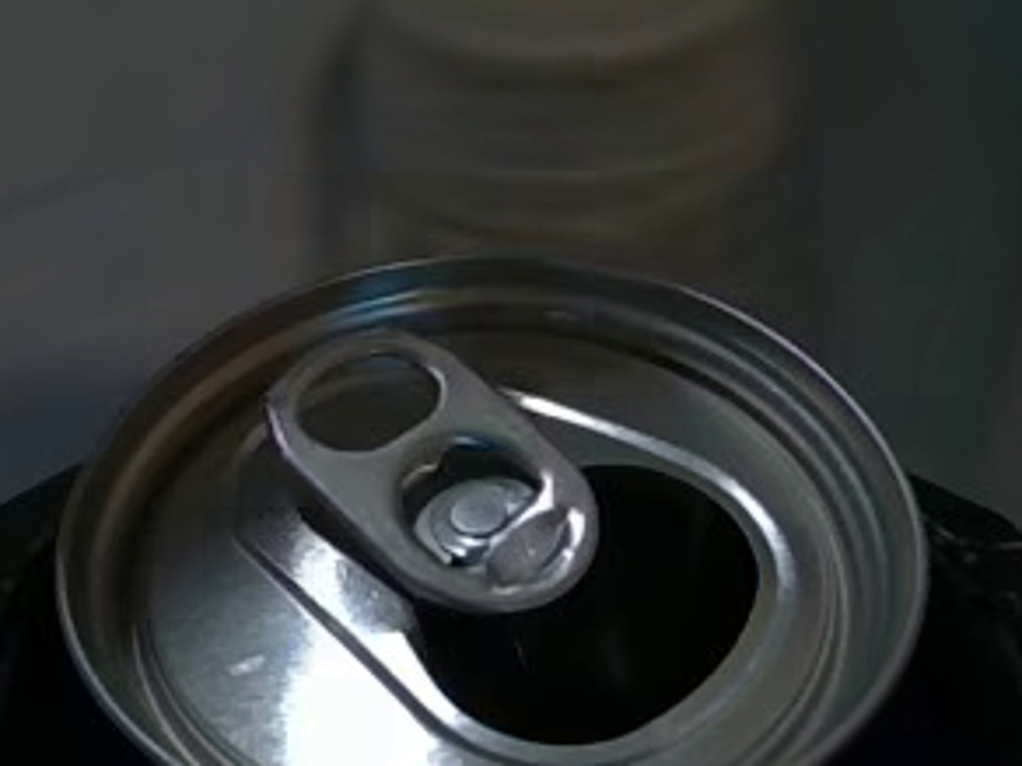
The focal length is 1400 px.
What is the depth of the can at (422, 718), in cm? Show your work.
Actual size ~ 4.6 cm
Edges: (87, 723), (913, 713)
Size in pixels = sqrt((913 - 87)**2 + (723 - 713)**2) = 826 px
Depth = focal length * actual size / size in pixels = 1400 * 4.6 / 826 = 7.8 cm
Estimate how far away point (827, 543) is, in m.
0.078
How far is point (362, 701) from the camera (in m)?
0.073
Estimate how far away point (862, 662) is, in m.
0.075
